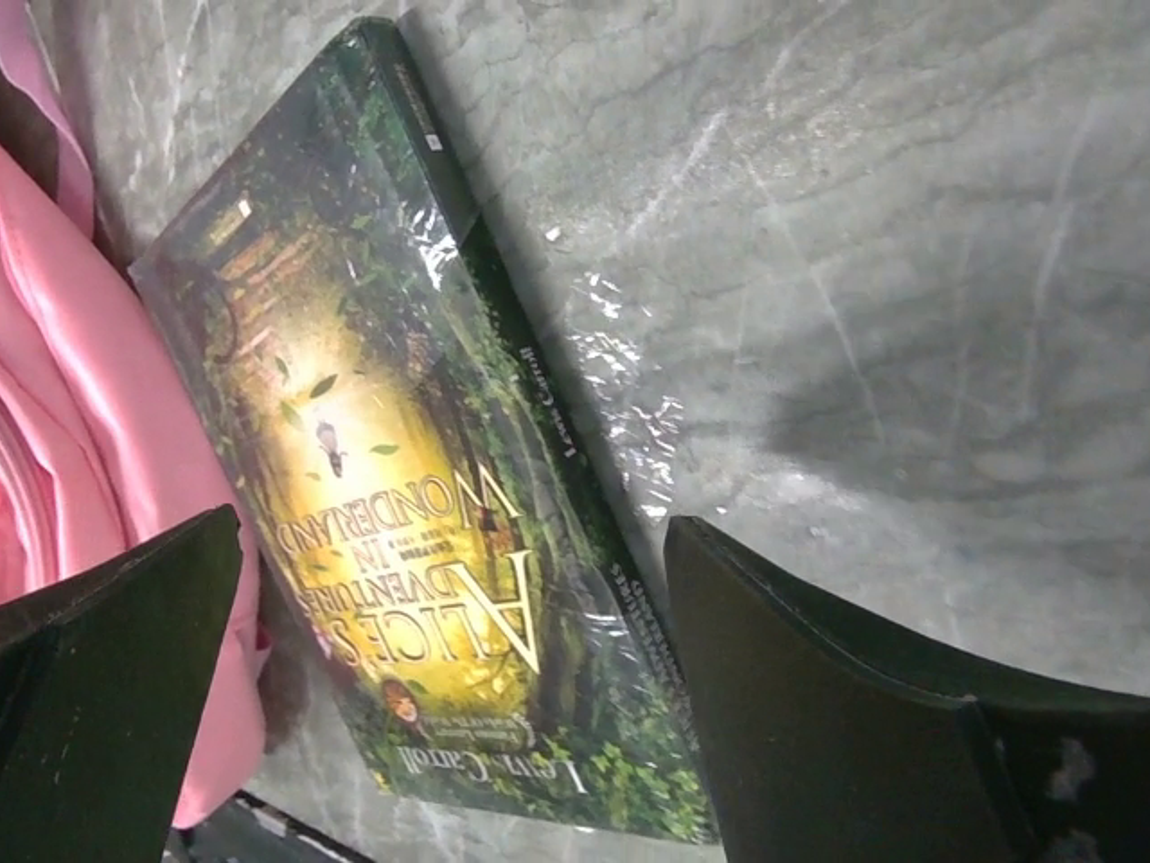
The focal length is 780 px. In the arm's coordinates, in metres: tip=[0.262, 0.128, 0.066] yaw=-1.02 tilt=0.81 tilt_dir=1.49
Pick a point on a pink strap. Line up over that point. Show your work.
Pink strap: pixel (29, 80)
Spot straight below the gripper: (609, 431)
Error right in the picture ≈ -0.258 m
Error up in the picture ≈ 0.079 m
Picture right, in the arm's axes = (cos(yaw), sin(yaw)) = (cos(-1.02), sin(-1.02)) = (0.523, -0.852)
Picture up, in the arm's axes = (-sin(yaw), cos(yaw)) = (0.852, 0.523)
Move = error right × picture right + error up × picture up = -0.258 × (0.523, -0.852) + 0.079 × (0.852, 0.523) = (-0.068, 0.261) m
Target = tip + move = (0.262, 0.128) + (-0.068, 0.261) = (0.194, 0.389) m
Length of the move = √((-0.068)² + 0.261²) = 0.270 m
Lined up before moving (within 0.02 m)? 0.270 ≥ 0.02, so no
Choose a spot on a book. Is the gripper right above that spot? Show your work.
Book: pixel (324, 286)
Spot straight below the gripper: (609, 431)
Error right in the picture ≈ -0.083 m
Error up in the picture ≈ 0.025 m
Picture right, in the arm's axes = (cos(yaw), sin(yaw)) = (cos(-1.02), sin(-1.02)) = (0.523, -0.852)
Picture up, in the arm's axes = (-sin(yaw), cos(yaw)) = (0.852, 0.523)
Move = error right × picture right + error up × picture up = -0.083 × (0.523, -0.852) + 0.025 × (0.852, 0.523) = (-0.022, 0.084) m
Target = tip + move = (0.262, 0.128) + (-0.022, 0.084) = (0.240, 0.212) m
Length of the move = √((-0.022)² + 0.084²) = 0.087 m
Lined up (within 0.02 m)? 0.087 ≥ 0.02, so no
